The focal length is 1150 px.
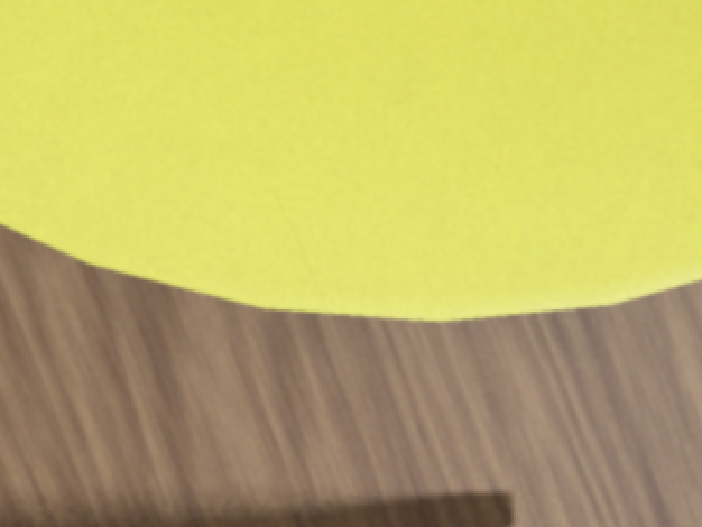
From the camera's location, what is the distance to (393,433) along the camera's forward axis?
164 mm

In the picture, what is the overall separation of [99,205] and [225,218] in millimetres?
15

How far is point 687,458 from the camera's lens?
6.68 inches

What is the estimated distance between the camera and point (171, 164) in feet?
0.460

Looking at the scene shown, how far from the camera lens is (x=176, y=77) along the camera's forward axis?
5.68 inches

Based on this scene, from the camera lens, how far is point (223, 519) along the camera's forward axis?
0.162 meters

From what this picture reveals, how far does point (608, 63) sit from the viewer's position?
0.500 ft

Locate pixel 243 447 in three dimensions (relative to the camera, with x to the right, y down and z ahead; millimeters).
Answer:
(-15, 26, 162)

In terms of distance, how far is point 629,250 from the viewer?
144 mm

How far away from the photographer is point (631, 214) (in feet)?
0.478

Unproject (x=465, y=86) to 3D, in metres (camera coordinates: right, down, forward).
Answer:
(0.015, -0.023, 0.150)

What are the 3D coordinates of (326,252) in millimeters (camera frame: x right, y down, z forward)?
(-3, -1, 140)

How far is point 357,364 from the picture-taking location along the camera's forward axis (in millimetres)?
163
